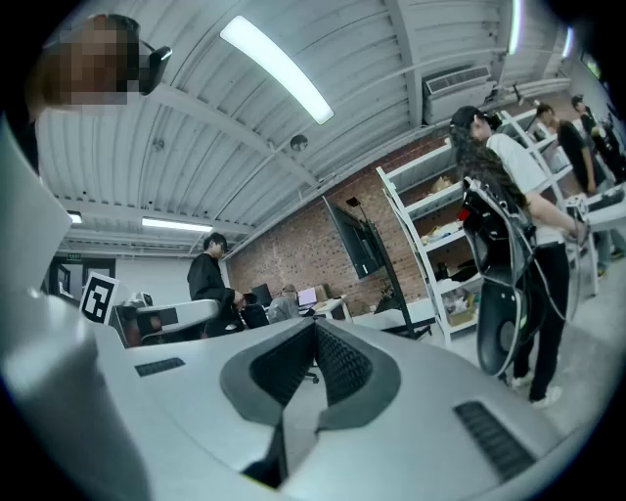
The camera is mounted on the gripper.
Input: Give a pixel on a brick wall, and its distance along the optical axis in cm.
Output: (293, 253), 282 cm
